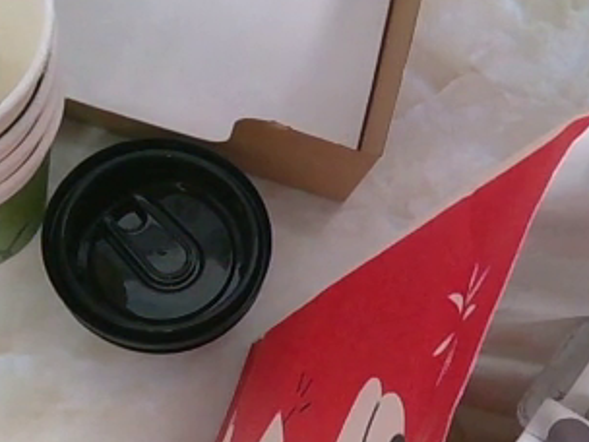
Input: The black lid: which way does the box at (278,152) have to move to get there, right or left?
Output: left
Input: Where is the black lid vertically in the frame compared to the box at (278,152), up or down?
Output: down
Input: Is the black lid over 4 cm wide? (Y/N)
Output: Y
